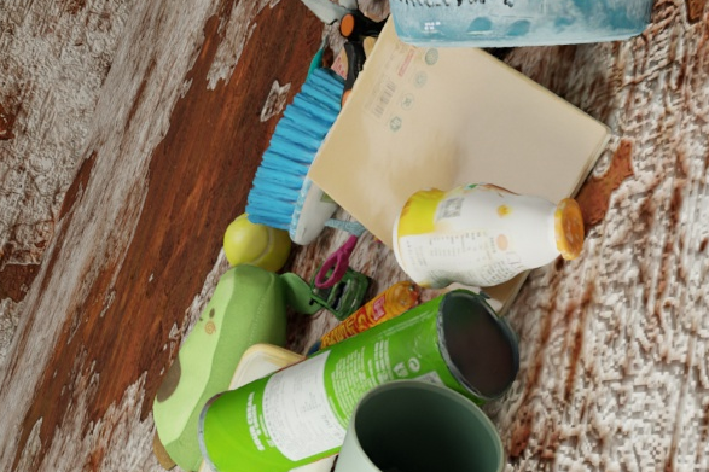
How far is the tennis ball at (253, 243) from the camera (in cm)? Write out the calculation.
Opposite edges: (222, 243), (291, 243)
Physical span across the line of sight ≈ 6.8 cm
Span in the image = 291 − 222 = 69 px
Focal length ≈ 1110 px
Distance = focal length × physical span ÷ span in the image = 1110 × 6.8 ÷ 69 = 109.4 cm
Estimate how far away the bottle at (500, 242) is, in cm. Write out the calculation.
Opposite edges: (392, 238), (584, 238)
Physical span across the line of sight ≈ 11.3 cm
Span in the image = 584 − 392 = 192 px
Distance = focal length × physical span ÷ span in the image = 1110 × 11.3 ÷ 192 = 65.3 cm
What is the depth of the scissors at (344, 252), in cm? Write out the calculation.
Opposite edges: (347, 220), (329, 288)
Physical span across the line of sight ≈ 5.6 cm
Span in the image = √((347 − 329)² + (288 − 220)²) = 70 px
Distance = focal length × physical span ÷ span in the image = 1110 × 5.6 ÷ 70 = 88.8 cm
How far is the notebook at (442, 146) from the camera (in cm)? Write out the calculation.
Opposite edges: (363, 63), (575, 192)
Physical span across the line of sight ≈ 16.4 cm
Span in the image = √((575 − 363)² + (192 − 63)²) = 248 px
Distance = focal length × physical span ÷ span in the image = 1110 × 16.4 ÷ 248 = 73.4 cm
